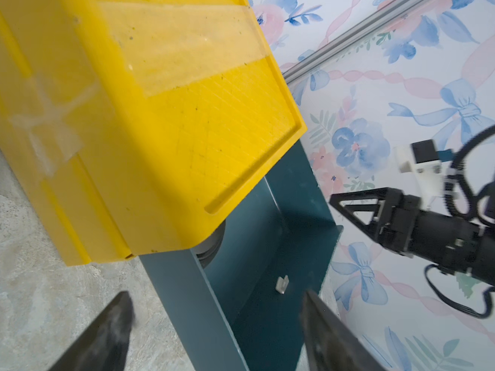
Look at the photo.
Q: What 3D move, in the hand's own frame, puts the fingertips on the pulled-out yellow drawer located at (124, 80), in inches? Digits only. Use signs: + is right and down and forward.
A: (-1.8, -2.5, +2.4)
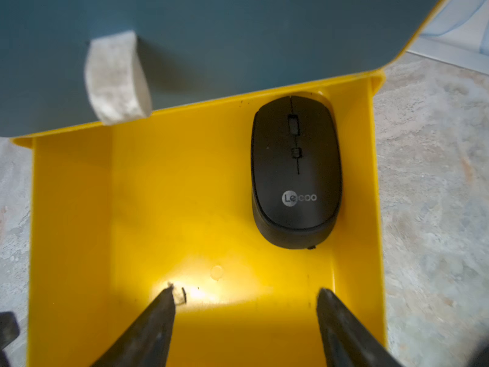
Q: What 3D move, in the hand's own frame, puts the fingertips on the black mouse located at (297, 181), in inches? Digits only. Count right and down and forward as positive.
A: (+1.1, -1.1, +2.4)
